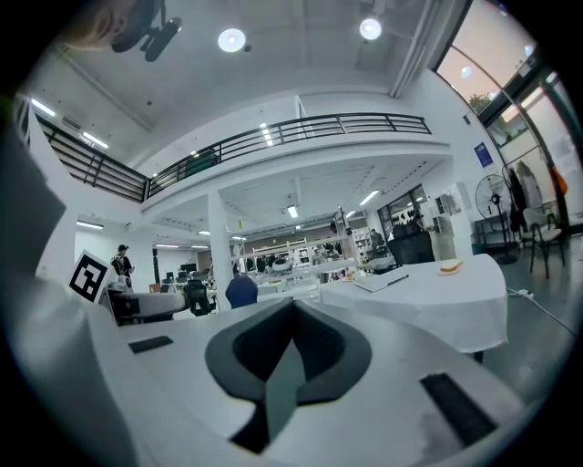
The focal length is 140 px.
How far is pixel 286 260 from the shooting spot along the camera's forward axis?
2.28m

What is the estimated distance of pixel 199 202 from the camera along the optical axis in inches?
104.62

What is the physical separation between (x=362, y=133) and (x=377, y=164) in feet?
3.40

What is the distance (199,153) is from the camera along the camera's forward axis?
2.80m

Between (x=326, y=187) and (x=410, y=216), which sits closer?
(x=326, y=187)

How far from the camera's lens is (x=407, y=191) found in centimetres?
417.1

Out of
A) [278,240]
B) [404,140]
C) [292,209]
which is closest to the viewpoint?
[404,140]

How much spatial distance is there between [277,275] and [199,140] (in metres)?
6.70

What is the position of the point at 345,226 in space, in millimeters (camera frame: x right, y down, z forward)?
(821, -69, 2027)

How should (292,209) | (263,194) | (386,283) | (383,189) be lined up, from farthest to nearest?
(383,189) > (292,209) > (263,194) > (386,283)

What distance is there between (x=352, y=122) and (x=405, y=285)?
3.37 meters

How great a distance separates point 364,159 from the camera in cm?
219.4

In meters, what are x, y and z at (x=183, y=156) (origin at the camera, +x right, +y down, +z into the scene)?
(-5.293, -3.638, 5.157)

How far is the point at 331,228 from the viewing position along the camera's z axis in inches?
107.97

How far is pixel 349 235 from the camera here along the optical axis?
200.1 cm

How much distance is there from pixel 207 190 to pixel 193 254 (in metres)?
6.93

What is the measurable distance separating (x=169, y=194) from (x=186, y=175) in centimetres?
66.0

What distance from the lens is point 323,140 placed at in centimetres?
212.8

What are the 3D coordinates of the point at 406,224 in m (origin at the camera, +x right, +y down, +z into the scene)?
(1.430, -0.079, 1.424)

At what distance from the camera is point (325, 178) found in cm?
325.3

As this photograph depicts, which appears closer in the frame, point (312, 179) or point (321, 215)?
point (321, 215)

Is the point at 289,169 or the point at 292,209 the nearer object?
the point at 289,169

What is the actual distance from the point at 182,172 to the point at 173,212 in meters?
1.02
